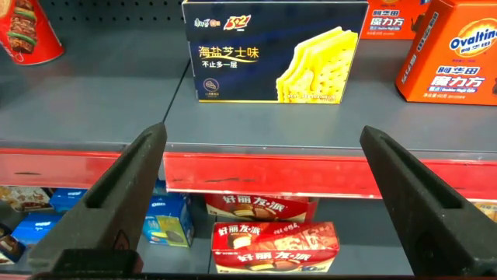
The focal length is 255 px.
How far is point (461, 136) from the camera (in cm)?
25.1
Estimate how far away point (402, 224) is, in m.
0.09
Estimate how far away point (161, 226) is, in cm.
53.1
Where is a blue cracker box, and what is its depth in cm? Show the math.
Location: (276, 51)
Opposite edges: (190, 51), (354, 51)
Span in the image = 354 - 190 = 164 px
Physical span ≈ 16.6 cm
Distance = focal length · physical span / span in the image = 255 · 16.6 / 164 = 25.8 cm
